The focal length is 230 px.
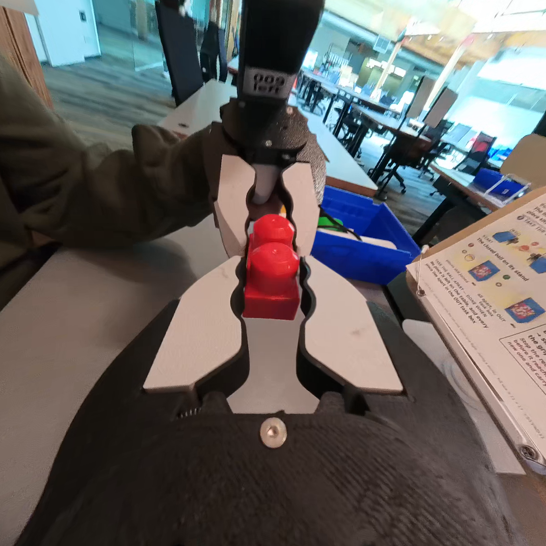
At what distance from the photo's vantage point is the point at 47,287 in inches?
11.48

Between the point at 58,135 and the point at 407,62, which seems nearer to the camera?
the point at 58,135

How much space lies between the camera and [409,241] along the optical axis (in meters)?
0.478

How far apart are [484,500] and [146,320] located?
1.080 ft

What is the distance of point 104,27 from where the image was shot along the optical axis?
3.777 m

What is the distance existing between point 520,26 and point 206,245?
7.320m

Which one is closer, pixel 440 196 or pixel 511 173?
pixel 511 173

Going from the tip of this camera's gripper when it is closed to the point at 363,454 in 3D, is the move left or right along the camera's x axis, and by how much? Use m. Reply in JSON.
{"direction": "right", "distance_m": 0.018}

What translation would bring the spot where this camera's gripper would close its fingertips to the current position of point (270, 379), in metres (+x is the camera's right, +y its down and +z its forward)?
(-0.004, 0.145, 0.149)

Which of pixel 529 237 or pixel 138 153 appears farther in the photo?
pixel 529 237

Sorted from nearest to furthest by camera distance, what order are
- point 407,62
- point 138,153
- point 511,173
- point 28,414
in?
point 28,414 < point 138,153 < point 511,173 < point 407,62

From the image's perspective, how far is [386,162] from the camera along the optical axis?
3.068m

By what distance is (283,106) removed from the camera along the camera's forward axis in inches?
7.66

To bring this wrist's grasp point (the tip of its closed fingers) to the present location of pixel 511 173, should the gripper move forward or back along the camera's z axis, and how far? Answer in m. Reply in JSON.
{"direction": "forward", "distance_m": 1.324}

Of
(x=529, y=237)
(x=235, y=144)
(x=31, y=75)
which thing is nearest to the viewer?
(x=235, y=144)

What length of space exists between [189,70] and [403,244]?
1.323m

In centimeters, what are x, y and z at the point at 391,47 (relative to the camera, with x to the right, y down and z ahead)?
(244.4, -466.1, 473.8)

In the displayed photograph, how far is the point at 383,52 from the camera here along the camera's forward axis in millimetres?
4805

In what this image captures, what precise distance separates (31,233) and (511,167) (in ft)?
7.487

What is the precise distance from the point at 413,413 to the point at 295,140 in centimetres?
19.4

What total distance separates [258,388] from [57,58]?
4990 mm

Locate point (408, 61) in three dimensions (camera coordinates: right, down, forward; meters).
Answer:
(2.857, -4.443, 4.820)

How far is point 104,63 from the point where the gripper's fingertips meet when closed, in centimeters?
575.4

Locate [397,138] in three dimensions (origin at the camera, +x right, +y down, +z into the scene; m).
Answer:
(1.545, -1.680, 2.851)

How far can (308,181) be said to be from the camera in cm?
18.4

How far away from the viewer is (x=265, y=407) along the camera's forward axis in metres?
0.270

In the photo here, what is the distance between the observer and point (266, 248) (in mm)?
123
